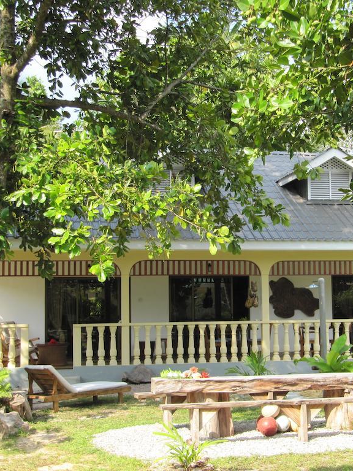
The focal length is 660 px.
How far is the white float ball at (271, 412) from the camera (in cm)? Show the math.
Opposite edges: (260, 411), (280, 411)
Real span ≈ 25.5 cm
Span in pixels = 280 - 260 = 20 px
Distance from the camera = focal length · real span / span in pixels = 660 · 25.5 / 20 = 841.5 cm
